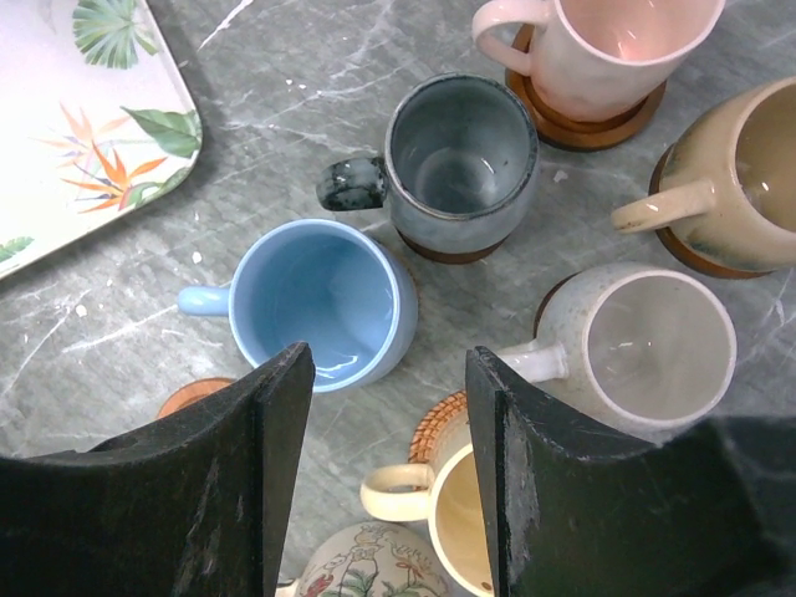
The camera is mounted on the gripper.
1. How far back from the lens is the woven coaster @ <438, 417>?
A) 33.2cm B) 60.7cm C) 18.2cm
A
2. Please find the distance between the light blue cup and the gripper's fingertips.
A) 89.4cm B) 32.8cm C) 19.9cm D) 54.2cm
C
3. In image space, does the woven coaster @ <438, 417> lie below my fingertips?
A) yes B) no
A
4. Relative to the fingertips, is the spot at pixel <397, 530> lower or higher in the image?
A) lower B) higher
A
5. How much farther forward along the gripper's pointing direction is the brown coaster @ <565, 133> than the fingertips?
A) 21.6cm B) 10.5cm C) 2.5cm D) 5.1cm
A
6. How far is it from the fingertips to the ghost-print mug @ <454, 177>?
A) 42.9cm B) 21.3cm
B
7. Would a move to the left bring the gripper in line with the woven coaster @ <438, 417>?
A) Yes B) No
B
